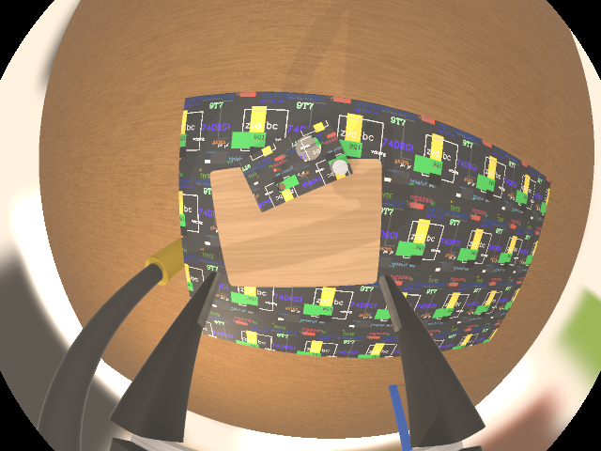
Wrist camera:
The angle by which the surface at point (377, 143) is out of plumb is 90 degrees.
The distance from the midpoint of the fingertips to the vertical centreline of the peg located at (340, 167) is 0.069 m.
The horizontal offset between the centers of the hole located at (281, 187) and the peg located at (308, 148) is 0.091 m.
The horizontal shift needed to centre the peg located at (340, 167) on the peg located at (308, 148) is 0.063 m.
